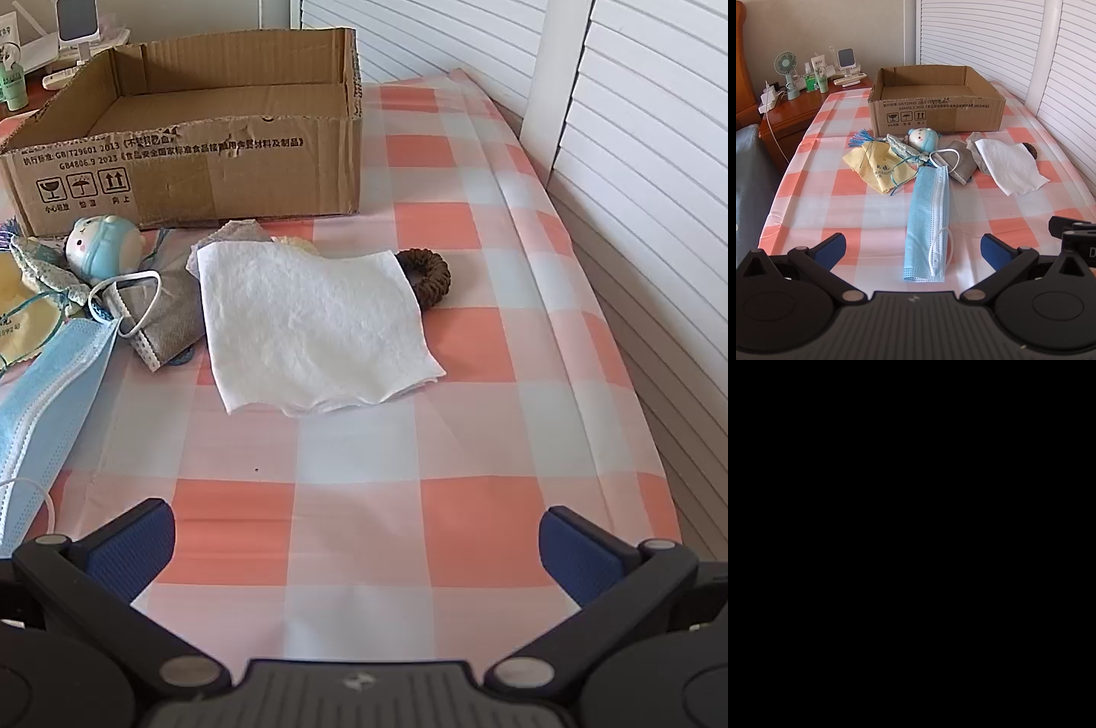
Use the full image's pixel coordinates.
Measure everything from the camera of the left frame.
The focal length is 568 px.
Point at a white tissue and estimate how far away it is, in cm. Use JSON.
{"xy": [309, 328], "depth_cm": 28.8}
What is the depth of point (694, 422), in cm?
42.2
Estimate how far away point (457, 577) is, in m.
0.22
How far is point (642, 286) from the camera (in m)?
0.44
